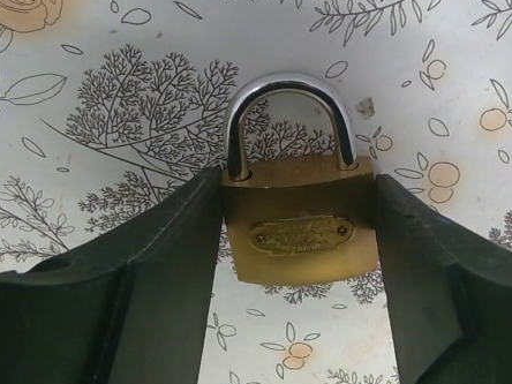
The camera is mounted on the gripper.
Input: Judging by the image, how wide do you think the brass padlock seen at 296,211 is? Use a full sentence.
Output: The width of the brass padlock seen at 296,211 is 46mm.
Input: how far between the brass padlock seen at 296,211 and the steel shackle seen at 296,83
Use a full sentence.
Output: Between the brass padlock seen at 296,211 and the steel shackle seen at 296,83, the distance is 39mm.
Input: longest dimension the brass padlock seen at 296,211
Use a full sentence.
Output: The estimated length of the brass padlock seen at 296,211 is 69mm.
